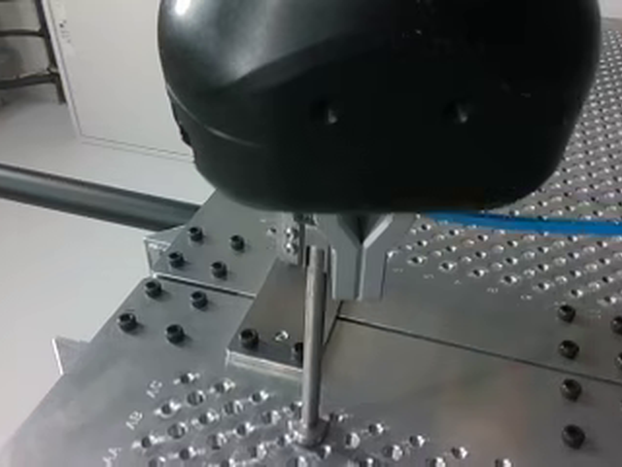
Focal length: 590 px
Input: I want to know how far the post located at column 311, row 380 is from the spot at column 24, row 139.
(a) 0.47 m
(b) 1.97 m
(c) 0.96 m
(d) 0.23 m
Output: (b)
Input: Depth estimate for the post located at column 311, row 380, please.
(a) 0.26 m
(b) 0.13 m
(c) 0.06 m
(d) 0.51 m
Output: (a)
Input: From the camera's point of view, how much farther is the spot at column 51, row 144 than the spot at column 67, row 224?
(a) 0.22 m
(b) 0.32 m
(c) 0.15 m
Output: (b)
